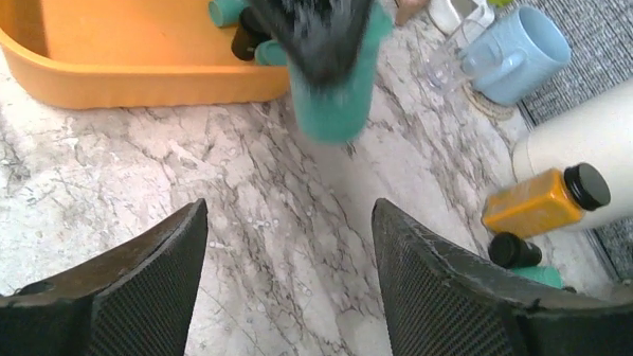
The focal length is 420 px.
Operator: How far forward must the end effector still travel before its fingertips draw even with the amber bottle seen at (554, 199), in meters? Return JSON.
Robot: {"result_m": 0.134}
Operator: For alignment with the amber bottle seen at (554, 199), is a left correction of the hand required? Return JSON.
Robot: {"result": false}
